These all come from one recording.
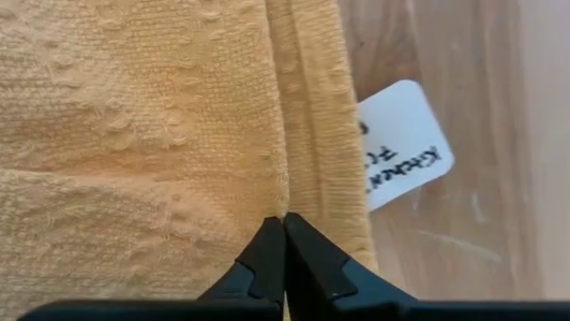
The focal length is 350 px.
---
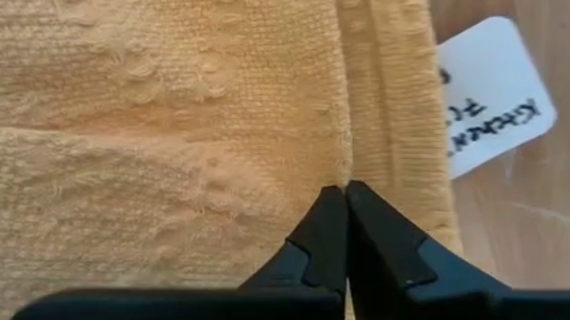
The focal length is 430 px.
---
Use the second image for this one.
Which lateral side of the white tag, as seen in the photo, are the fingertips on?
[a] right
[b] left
[b] left
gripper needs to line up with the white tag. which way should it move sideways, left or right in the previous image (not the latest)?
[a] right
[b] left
[a] right
